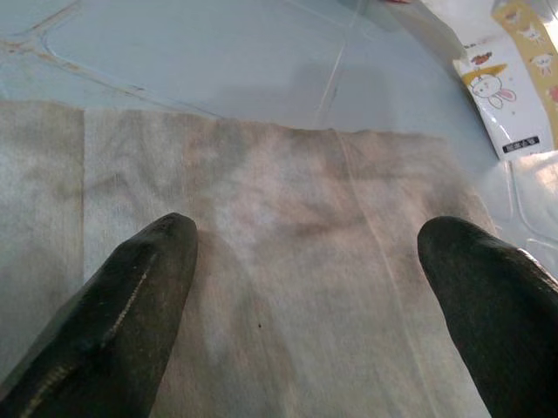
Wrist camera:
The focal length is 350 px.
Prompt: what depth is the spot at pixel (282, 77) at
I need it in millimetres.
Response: Close to 159 millimetres.

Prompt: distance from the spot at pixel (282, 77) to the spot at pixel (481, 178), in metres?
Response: Best guess: 0.114 metres.

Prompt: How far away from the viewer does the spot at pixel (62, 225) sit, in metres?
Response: About 0.091 metres.

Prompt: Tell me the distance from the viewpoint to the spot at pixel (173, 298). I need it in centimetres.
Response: About 7.9 centimetres.

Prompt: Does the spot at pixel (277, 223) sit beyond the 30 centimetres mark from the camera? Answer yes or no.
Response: No.

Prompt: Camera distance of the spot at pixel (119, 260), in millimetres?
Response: That's 70 millimetres.

